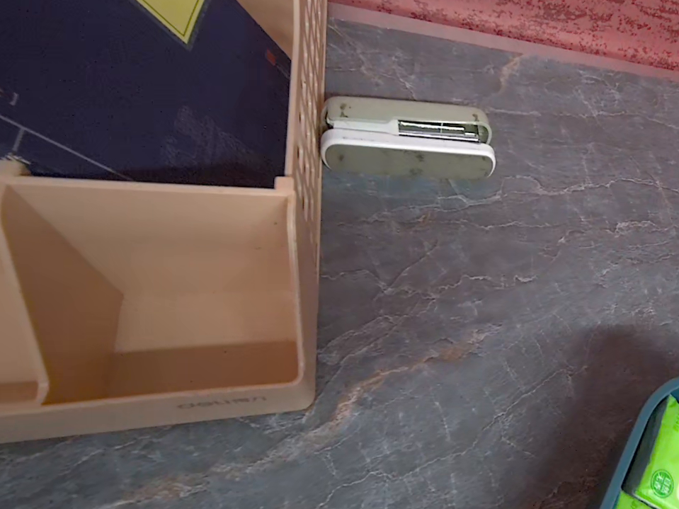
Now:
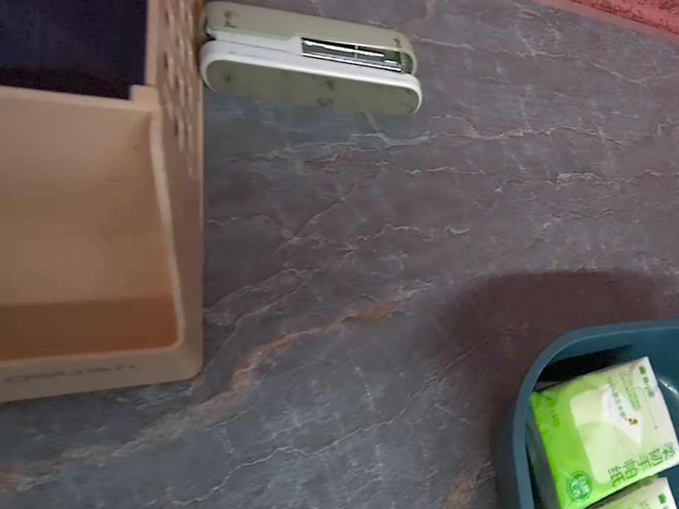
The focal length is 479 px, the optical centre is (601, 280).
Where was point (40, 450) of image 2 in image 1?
[196, 464]
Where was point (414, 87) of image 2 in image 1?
[489, 154]
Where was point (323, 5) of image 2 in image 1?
[416, 89]
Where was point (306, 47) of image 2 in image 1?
[401, 127]
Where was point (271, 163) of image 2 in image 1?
[372, 226]
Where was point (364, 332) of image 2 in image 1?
[443, 371]
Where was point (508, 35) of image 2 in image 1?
[572, 100]
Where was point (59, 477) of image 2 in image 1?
[208, 487]
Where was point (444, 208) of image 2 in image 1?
[513, 259]
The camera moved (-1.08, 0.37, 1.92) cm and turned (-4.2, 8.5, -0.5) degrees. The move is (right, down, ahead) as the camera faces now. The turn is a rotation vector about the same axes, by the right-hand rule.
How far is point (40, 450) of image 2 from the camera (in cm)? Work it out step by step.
In image 1: (196, 464)
Lens distortion: small, but non-square pixels can throw off triangulation
Depth by eye ≈ 17.7 cm
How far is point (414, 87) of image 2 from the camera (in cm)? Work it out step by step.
In image 1: (489, 154)
Lens distortion: small, but non-square pixels can throw off triangulation
Depth by eye ≈ 28.6 cm
